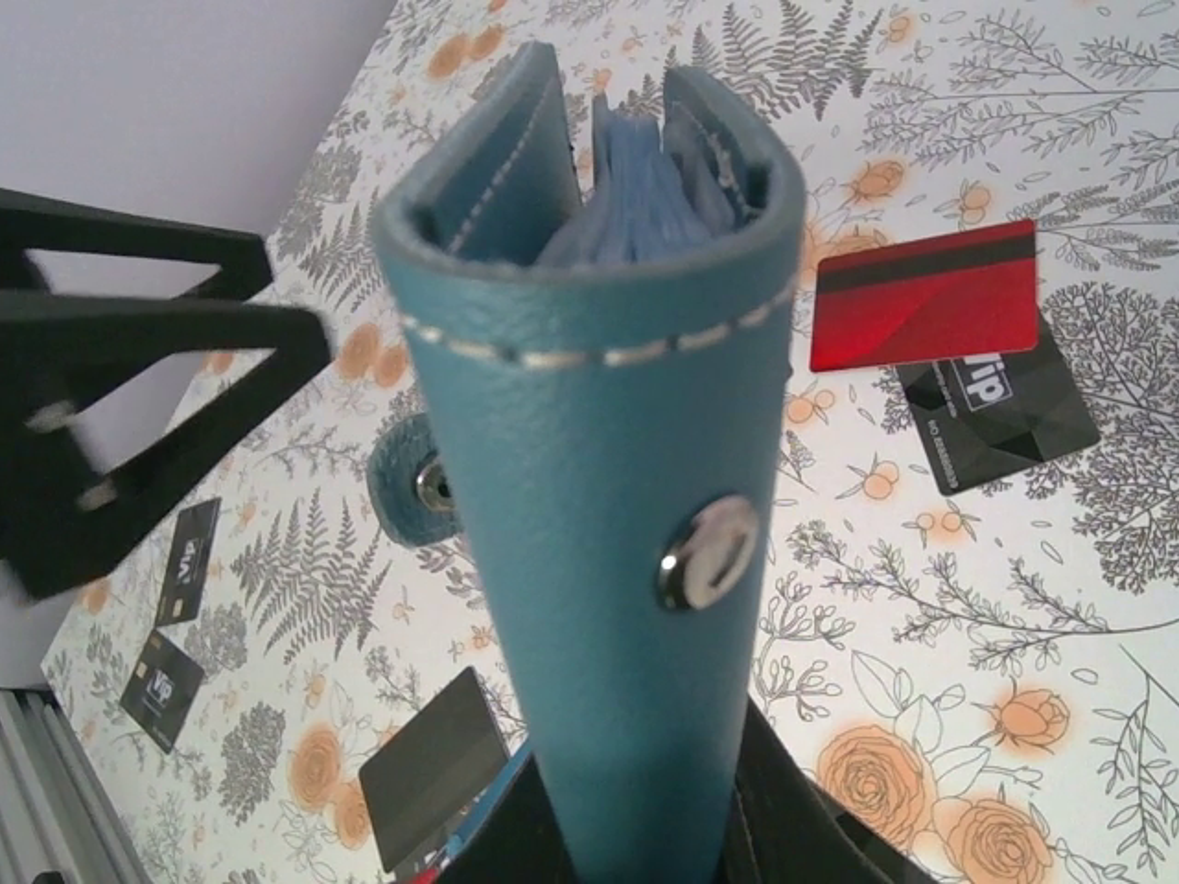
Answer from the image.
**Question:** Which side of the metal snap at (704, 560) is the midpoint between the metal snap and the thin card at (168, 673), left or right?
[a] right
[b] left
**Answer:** b

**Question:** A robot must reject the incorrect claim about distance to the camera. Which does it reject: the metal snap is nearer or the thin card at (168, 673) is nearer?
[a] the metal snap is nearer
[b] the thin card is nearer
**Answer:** b

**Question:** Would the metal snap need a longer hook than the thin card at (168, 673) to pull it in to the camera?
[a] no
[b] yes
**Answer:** a

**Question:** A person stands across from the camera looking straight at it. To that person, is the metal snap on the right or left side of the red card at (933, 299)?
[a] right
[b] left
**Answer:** a

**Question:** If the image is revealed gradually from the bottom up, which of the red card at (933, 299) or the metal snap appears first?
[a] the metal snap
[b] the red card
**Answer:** a

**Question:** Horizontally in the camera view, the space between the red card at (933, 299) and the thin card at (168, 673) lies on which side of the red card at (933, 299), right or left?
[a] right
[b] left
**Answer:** b

